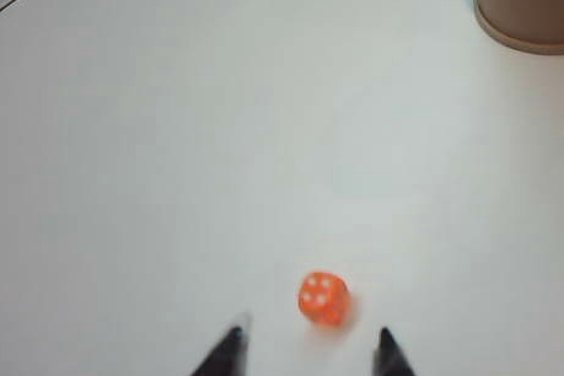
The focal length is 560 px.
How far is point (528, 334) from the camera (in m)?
0.15
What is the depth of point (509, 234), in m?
0.17
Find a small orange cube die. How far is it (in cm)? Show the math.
Location: (323, 296)
Edge pixels: (317, 323), (330, 273)
Apparent span = sqrt((330 - 317)^2 + (323 - 273)^2) = 52 px
Actual span: about 1.4 cm
Depth = focal length * actual span / apparent span = 560 * 1.4 / 52 = 15.1 cm
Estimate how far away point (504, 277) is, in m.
0.16
